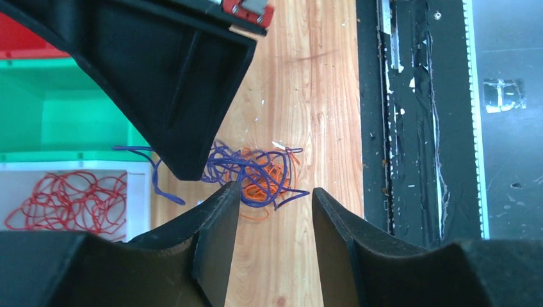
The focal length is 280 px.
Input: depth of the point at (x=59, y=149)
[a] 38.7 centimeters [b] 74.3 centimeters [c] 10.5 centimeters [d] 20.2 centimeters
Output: a
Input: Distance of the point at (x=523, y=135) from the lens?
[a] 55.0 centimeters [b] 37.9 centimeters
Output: b
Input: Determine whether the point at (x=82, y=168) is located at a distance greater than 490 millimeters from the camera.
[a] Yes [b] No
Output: b
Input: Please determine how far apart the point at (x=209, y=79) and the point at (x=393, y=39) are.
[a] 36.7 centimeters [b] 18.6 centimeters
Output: a
